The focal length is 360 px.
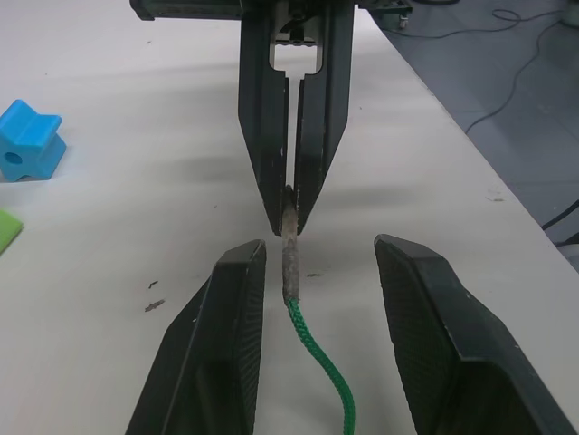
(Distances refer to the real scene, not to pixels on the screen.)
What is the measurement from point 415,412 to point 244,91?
9.7cm

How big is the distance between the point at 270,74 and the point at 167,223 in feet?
0.279

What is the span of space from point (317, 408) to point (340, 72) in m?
0.102

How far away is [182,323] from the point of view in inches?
2.71

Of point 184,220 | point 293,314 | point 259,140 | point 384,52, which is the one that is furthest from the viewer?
point 384,52

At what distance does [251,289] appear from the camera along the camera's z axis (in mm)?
74

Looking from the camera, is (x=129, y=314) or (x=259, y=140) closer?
(x=259, y=140)

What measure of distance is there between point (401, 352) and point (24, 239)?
0.541ft

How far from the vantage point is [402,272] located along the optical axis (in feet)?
0.256

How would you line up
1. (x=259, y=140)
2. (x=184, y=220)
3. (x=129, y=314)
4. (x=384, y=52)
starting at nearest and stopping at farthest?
(x=259, y=140) < (x=129, y=314) < (x=184, y=220) < (x=384, y=52)

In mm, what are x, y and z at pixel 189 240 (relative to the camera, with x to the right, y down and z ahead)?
(-42, 10, 154)

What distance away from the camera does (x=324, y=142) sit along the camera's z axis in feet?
0.359

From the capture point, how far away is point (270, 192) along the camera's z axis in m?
0.112

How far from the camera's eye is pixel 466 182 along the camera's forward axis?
0.176 m

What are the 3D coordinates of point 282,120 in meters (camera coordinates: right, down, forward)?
(-0.002, -0.028, 0.106)

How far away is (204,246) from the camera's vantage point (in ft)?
0.496

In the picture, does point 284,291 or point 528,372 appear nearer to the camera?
point 528,372

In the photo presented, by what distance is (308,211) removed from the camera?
11.2 centimetres

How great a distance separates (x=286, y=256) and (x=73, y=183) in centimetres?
14.4

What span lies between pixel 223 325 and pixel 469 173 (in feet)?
0.533

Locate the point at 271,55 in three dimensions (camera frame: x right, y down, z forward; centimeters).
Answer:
(-0.5, -5.2, 11.5)

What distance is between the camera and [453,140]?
0.199m

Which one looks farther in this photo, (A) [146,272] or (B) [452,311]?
(A) [146,272]
